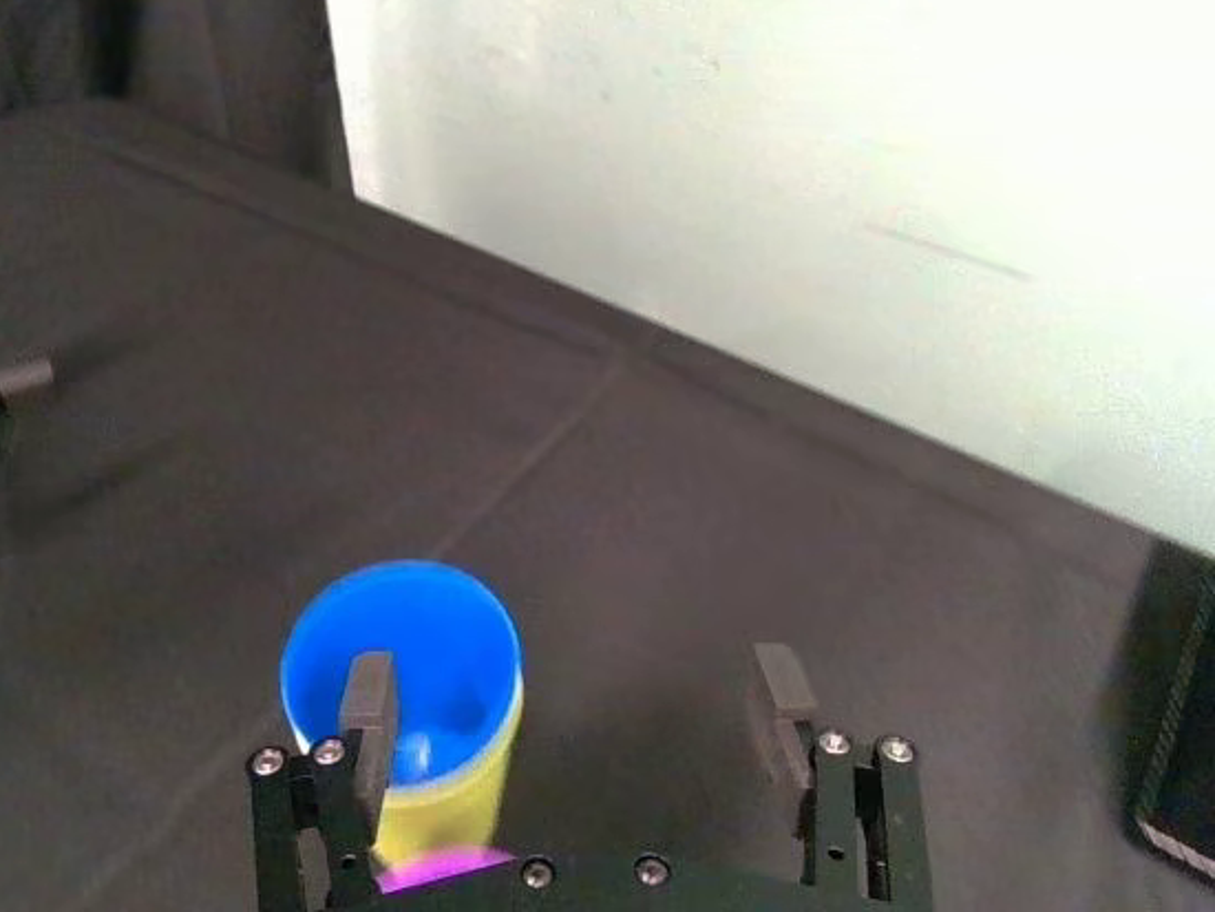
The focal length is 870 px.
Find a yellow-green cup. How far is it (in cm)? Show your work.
Location: (447, 630)
Edges: (376, 565), (442, 849)
Size in the image = √((442 - 376)² + (849 - 565)²) = 292 px
True size ≈ 8.3 cm
Depth = focal length × true size / size in the image = 870 × 8.3 / 292 = 24.7 cm
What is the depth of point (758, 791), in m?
0.298
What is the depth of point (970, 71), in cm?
56.3
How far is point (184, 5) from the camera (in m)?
0.783
